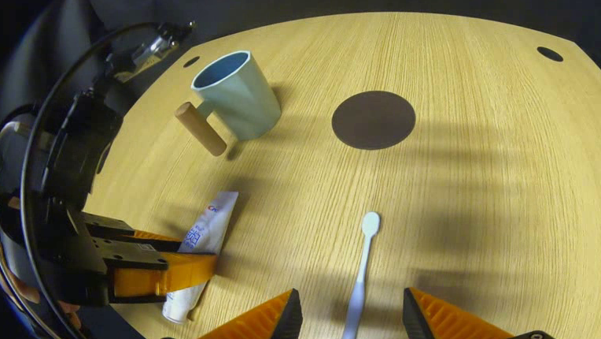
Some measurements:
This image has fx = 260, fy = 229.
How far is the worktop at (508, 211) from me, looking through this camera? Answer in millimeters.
147
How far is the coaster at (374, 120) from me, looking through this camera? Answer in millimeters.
243
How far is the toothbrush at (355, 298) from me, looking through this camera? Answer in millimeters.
154
